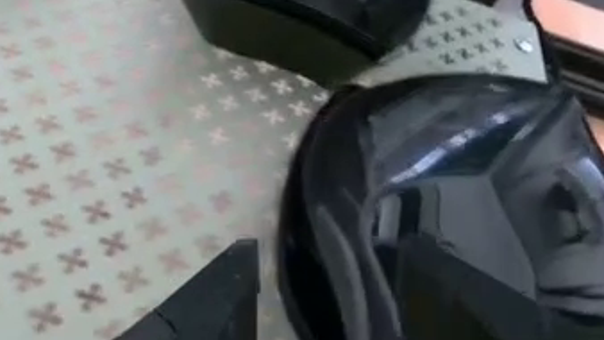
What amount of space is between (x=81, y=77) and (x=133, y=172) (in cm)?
4.1

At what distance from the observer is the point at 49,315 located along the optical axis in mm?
133

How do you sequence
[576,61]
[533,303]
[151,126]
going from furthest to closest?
[576,61] > [151,126] > [533,303]

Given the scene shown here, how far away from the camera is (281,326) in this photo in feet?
0.491

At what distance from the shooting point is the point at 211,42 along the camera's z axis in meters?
0.207

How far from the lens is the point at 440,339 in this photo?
0.085 m

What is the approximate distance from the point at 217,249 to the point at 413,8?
10.5cm

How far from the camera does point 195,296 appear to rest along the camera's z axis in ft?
0.254

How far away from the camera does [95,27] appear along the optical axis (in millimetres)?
197

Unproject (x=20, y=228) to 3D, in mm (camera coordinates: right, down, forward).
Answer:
(-73, 15, 144)

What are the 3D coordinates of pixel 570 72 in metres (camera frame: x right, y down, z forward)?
(0.232, -0.085, 0.511)

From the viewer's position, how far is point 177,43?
8.01 inches

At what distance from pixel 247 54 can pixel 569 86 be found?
0.356 metres

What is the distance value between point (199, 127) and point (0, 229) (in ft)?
0.217

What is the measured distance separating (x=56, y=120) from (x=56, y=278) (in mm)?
52

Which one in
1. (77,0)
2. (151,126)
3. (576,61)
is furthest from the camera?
(576,61)

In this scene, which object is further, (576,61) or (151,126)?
(576,61)

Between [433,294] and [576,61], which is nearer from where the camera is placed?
[433,294]

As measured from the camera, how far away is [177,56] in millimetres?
200

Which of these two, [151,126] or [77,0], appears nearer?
[151,126]

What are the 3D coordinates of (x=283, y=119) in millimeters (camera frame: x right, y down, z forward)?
(-7, -17, 196)

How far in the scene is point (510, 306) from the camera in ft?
0.252

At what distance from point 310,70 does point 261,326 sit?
97 millimetres
